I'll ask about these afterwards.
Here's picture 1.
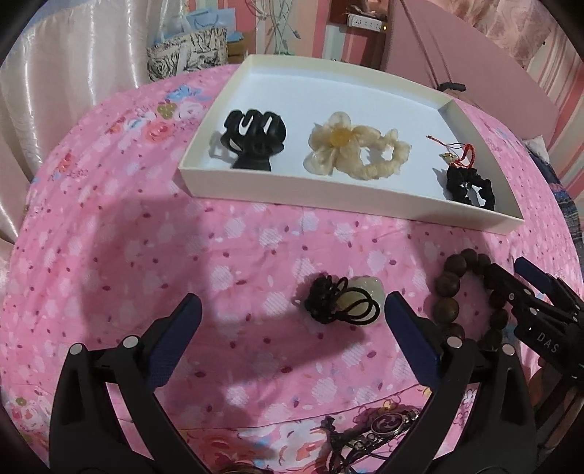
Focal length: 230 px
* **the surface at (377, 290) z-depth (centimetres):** 13.6
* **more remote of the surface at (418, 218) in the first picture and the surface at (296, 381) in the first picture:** surface at (418, 218) in the first picture
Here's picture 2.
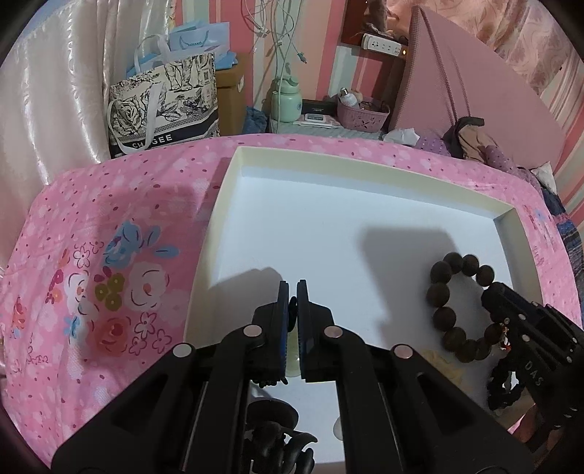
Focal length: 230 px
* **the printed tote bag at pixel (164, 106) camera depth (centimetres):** 33.3
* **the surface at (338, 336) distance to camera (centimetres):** 7.2
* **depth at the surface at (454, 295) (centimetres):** 15.0
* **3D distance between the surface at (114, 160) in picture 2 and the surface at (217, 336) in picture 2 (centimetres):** 23.1
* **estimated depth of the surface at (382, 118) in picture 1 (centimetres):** 23.5
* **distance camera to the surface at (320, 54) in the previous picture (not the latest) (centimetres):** 75.9
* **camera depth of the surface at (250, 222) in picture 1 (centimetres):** 15.5
